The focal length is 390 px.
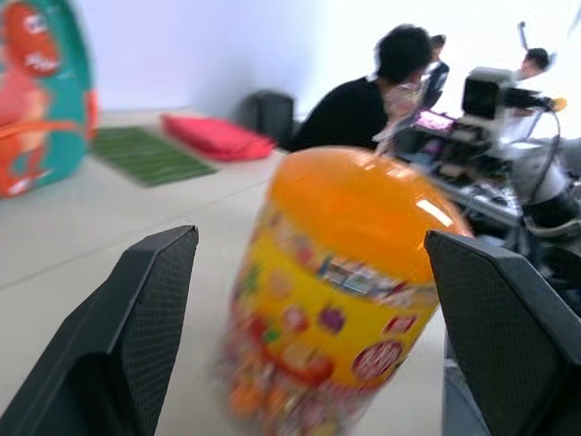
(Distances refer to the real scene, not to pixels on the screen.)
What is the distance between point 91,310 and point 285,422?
0.230 meters

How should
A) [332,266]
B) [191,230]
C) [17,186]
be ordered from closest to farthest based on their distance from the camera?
[191,230]
[332,266]
[17,186]

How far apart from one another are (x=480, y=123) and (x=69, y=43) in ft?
1.613

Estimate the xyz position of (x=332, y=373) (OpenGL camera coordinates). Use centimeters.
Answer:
(2.4, -8.9, -22.2)

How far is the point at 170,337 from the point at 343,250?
0.125m

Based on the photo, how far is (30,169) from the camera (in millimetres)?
430

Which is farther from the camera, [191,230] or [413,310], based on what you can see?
[413,310]

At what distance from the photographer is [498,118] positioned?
41.8 centimetres

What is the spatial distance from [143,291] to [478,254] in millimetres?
65

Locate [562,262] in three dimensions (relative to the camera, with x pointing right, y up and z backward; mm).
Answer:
(347, -56, -495)

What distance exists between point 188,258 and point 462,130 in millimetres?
429

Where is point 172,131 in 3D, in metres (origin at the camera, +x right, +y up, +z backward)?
(-0.245, 0.179, -0.801)

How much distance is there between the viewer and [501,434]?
6.7cm

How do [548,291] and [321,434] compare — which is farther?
[321,434]

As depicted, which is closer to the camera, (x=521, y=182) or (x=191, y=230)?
(x=191, y=230)

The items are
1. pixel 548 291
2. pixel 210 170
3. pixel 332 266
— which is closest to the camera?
pixel 548 291

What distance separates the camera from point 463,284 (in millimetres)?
83

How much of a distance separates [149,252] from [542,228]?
54.3 cm

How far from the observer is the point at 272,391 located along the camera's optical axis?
0.815 feet

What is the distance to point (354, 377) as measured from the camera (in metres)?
0.224

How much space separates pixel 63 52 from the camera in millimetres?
451

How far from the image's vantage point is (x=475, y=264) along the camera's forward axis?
3.14 inches

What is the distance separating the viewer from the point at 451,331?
0.088m
